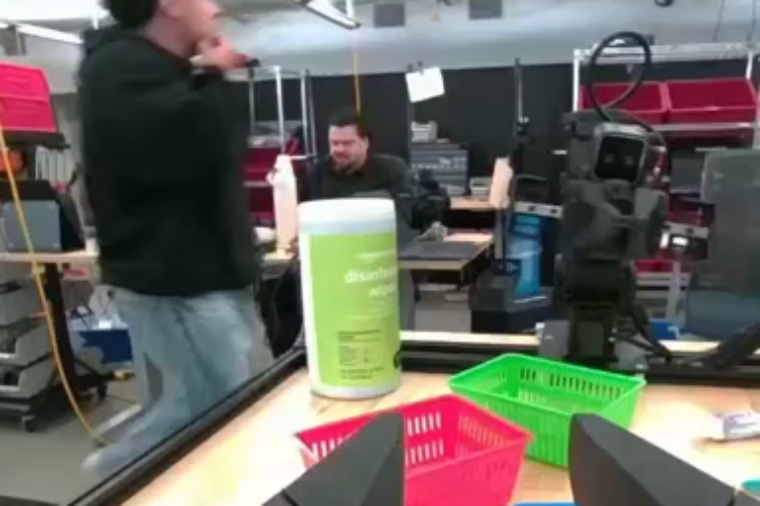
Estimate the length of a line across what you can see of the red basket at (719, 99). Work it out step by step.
Real size ≈ 51.9 cm
Edges: (672, 103), (757, 99)
Apparent size = √((757 − 672)² + (103 − 99)²) = 85 px
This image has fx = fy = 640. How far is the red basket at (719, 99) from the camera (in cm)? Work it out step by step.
Distance = focal length × real size / apparent size = 640 × 51.9 / 85 = 390.8 cm
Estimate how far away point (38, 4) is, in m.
4.676
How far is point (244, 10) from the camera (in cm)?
491.0
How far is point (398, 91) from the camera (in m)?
4.895
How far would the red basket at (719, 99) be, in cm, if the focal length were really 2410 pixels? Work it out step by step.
Distance = focal length × real size / apparent size = 2410 × 51.9 / 85 = 1471.5 cm
